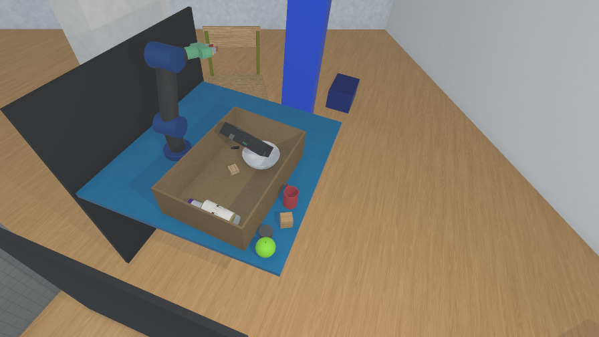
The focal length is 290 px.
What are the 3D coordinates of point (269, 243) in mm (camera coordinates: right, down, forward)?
(-116, 285, 1108)

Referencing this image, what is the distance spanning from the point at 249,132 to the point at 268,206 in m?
0.50

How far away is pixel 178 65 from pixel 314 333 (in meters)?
1.52

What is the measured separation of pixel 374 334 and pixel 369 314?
105 mm

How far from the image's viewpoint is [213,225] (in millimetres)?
1099

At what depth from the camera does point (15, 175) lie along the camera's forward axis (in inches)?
82.74

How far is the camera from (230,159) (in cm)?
146.4

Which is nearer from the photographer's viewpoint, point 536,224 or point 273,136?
point 273,136

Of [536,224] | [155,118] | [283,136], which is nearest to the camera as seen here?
[155,118]

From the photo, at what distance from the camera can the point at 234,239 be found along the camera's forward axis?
111.4cm

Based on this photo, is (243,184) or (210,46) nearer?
(243,184)

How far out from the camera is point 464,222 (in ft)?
7.26

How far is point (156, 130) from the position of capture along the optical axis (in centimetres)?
131.3

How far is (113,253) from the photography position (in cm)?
179.4

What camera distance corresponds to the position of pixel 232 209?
127.0 cm

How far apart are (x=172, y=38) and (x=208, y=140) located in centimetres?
62.4

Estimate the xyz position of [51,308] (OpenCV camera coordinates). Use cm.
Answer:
(-134.4, 75.8, 156.5)

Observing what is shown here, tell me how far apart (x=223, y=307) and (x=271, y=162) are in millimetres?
896

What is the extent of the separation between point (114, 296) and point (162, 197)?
36.0 cm

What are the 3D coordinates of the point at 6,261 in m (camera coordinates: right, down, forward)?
(-1.304, 0.412, 1.286)

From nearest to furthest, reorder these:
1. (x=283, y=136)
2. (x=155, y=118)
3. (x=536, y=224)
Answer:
1. (x=155, y=118)
2. (x=283, y=136)
3. (x=536, y=224)

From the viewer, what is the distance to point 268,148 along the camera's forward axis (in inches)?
53.56
